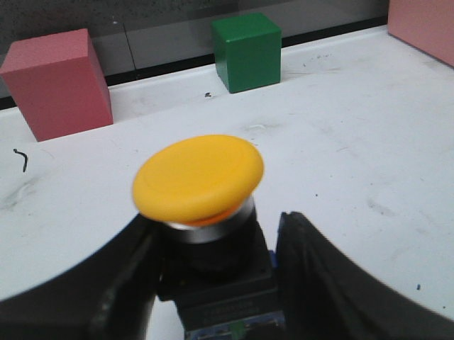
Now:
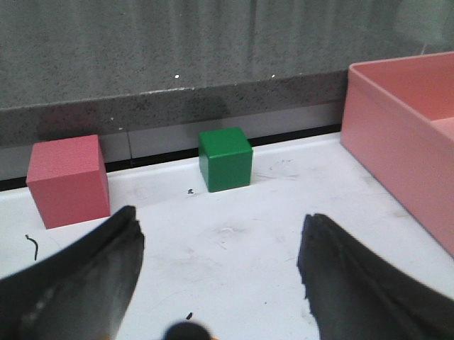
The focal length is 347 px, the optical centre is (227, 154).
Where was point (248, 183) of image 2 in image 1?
[278, 81]
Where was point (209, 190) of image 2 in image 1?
[230, 91]
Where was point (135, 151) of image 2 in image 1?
[139, 59]
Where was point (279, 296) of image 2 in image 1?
[335, 187]
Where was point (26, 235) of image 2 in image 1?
[14, 149]
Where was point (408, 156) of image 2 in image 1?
out of view
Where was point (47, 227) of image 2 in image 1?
[38, 140]
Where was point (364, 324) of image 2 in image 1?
on the gripper
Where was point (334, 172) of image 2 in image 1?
[385, 61]
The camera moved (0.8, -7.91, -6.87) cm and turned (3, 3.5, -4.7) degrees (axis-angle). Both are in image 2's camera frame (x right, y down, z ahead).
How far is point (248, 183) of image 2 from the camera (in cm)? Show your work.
In image 1: (278, 81)
Lens distortion: small
With the camera's turn undone = (278, 81) rotated by (-3, -3.5, 4.7) degrees = (261, 104)
Disparity in y = 104 - 183 = -79 px
Pixels from centre = 104 - 154 = -50 px
Depth = (focal length * move down - pixels from centre * move ahead) / disparity = (347 * (-7.91) - (-50) * (-6.87)) / (-79) = (-2744.77 - 343.5) / (-79) = -3088.27 / (-79) = 39.1 cm
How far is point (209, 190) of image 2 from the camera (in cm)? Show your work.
In image 1: (230, 91)
Lens distortion: small
With the camera's turn undone = (230, 91) rotated by (-3, -3.5, 4.7) degrees = (213, 109)
Disparity in y = 109 - 190 = -81 px
Pixels from centre = 109 - 154 = -45 px
Depth = (focal length * move down - pixels from centre * move ahead) / disparity = (347 * (-7.91) - (-45) * (-6.87)) / (-81) = (-2744.77 - 309.15) / (-81) = -3053.92 / (-81) = 37.7 cm
